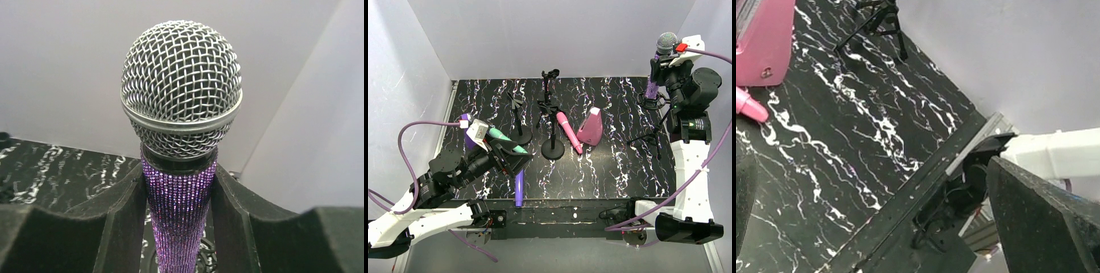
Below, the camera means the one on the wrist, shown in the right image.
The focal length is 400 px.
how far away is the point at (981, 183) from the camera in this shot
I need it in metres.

0.584 m

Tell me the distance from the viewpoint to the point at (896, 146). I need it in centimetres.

67.8 cm

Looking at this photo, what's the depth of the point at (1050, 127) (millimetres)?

853 mm

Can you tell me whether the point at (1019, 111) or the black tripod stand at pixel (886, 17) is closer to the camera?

the black tripod stand at pixel (886, 17)

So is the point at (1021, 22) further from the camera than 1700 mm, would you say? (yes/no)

no

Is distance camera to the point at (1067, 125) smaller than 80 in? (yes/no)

yes

